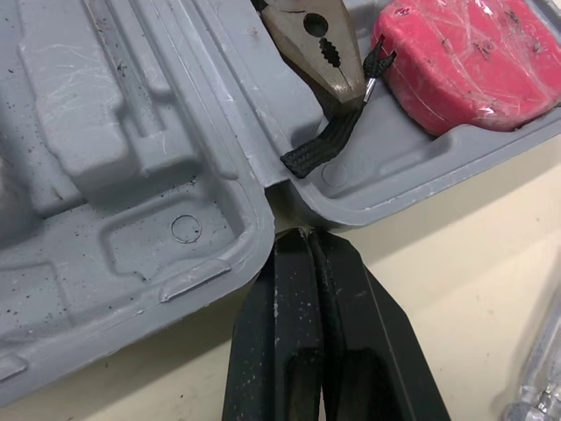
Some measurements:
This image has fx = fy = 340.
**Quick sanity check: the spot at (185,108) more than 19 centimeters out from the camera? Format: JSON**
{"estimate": false}

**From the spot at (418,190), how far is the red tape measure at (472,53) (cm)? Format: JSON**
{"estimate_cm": 5.2}

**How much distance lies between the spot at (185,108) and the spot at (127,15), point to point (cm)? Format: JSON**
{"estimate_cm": 3.2}

